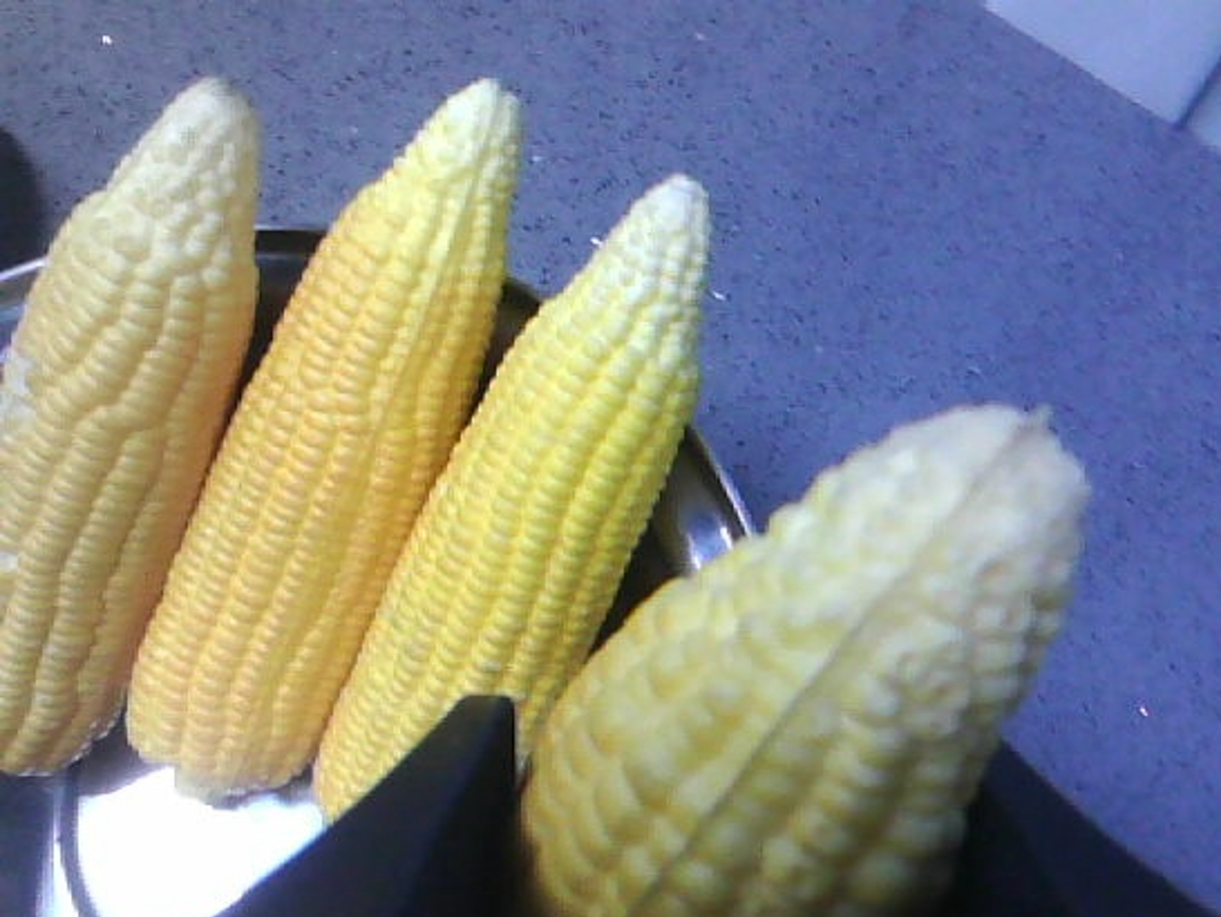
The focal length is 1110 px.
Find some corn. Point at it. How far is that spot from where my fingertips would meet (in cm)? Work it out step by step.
Where the fingertips would meet: at (717, 780), depth ≈ 12.0 cm
Corn: at (354, 403), depth ≈ 23.7 cm
Ahead = object depth − fingertip depth = 23.7 − 12.0 = 11.7 cm
Right of the fingertips ≈ -7.7 cm
Down from the fingertips ≈ -5.1 cm
Straight-line distance = √(ahead² + right² + down²) = √(11.7² + (-7.7)² + (-5.1)²) = 14.9 cm
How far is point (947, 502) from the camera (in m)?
0.092
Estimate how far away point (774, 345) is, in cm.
42.4
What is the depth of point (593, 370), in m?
0.219
